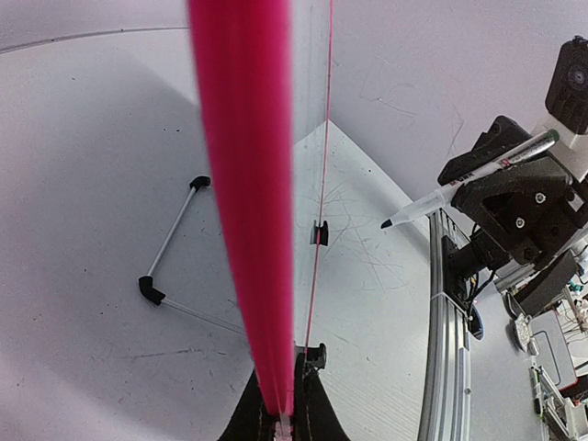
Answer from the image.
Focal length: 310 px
**Need to align with the marker at (546, 140): what's my horizontal and vertical correction?
1: right 16 cm / down 7 cm
2: left 16 cm / down 7 cm
3: right 16 cm / up 7 cm
4: left 16 cm / up 7 cm**
3: right 16 cm / up 7 cm

**How far off is the marker at (546, 140) from whoever took this picture?
1: 8 cm
2: 26 cm
3: 14 cm**
3: 14 cm

